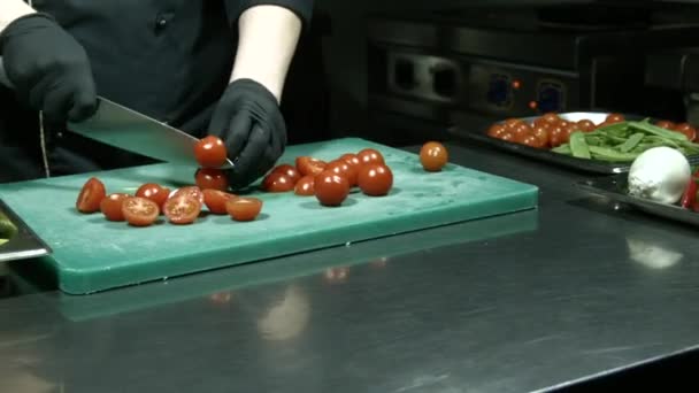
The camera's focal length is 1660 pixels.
Question: The spot at <66, 14> vs the spot at <363, 259>: is the first one nearer the camera? Return a boolean.
Answer: False

Question: Checking: how far is the knife from my camera right now? Give it in meters. Digits only.
Answer: 1.9

Question: I'd like the distance from the camera to the black glove seen at <250, 130>. Give it in meters. Digits only.
Answer: 1.9

Question: What is the depth value of the spot at <301, 232>? Give it in meters. Digits only.
Answer: 1.7

Question: Quick one: depth of the spot at <505, 252>? Give it in meters. Digits only.
Answer: 1.7

